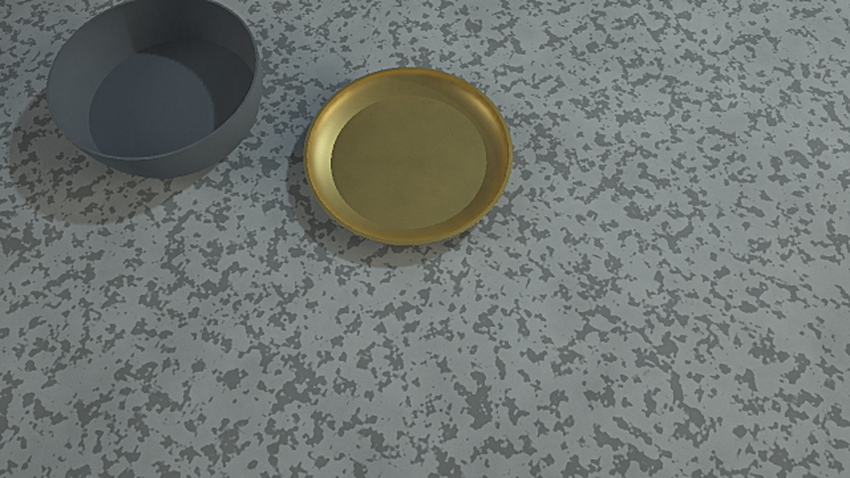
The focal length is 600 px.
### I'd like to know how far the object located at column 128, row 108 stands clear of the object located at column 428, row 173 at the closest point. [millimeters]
~40 millimeters.

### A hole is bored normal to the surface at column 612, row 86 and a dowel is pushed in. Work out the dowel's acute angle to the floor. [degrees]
~90°.

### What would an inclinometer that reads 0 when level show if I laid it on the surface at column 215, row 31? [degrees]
~72°.

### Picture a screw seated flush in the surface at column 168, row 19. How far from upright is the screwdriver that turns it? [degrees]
~77°.

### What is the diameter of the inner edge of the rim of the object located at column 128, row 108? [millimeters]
~141 millimeters.

